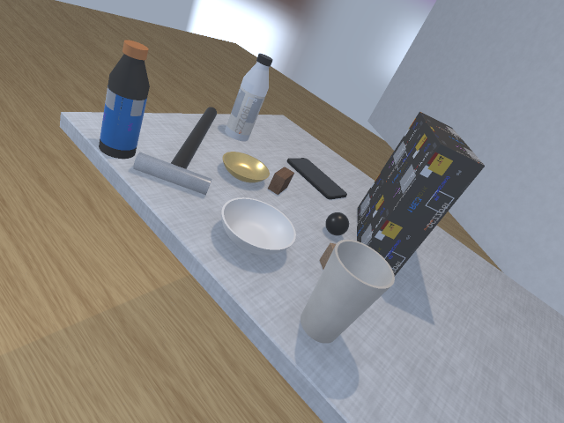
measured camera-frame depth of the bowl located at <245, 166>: 0.66 metres
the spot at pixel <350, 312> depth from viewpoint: 0.37 metres
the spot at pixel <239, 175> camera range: 0.59 metres
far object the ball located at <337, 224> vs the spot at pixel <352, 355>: the ball located at <337, 224>
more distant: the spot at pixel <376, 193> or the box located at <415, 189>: the spot at pixel <376, 193>
